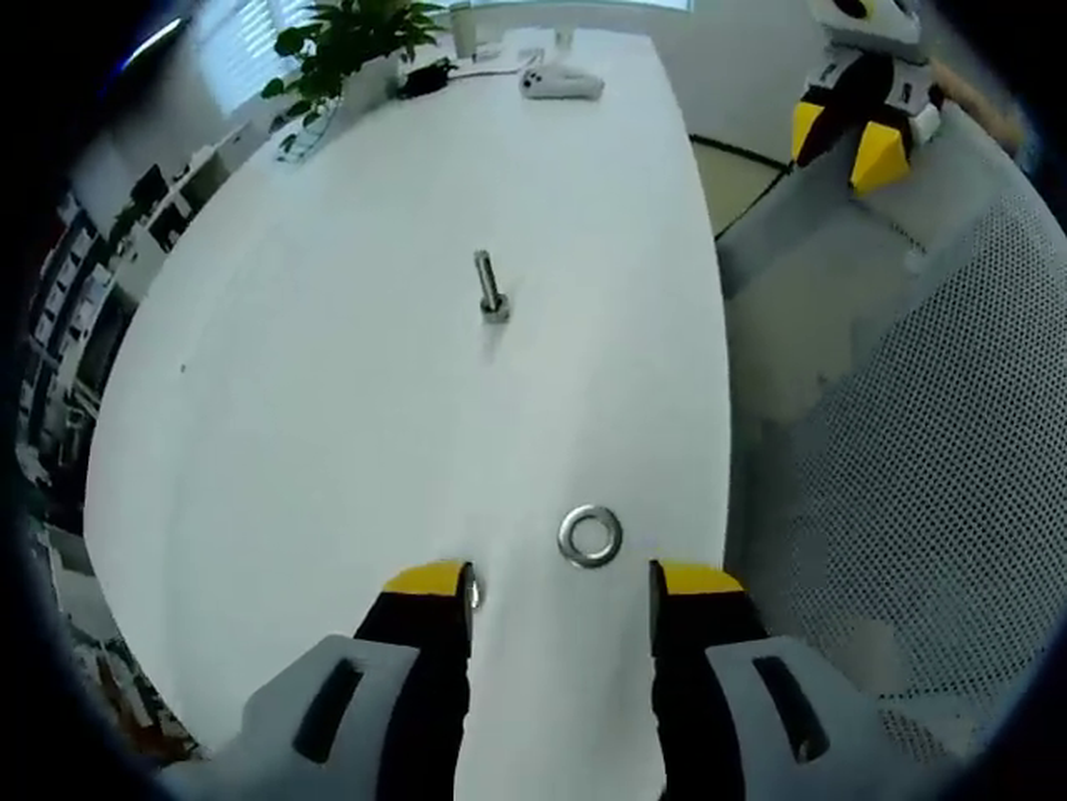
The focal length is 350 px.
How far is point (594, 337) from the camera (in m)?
0.238
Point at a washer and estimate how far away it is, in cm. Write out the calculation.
Pixel: (587, 513)
Edge pixels: (568, 558), (613, 513)
Size in the image = sqrt((613 - 568)^2 + (558 - 513)^2) = 64 px
Real size: about 3.6 cm
Distance from the camera = focal length * real size / size in the image = 350 * 3.6 / 64 = 19.7 cm
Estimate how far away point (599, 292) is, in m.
0.253
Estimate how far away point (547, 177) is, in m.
0.315
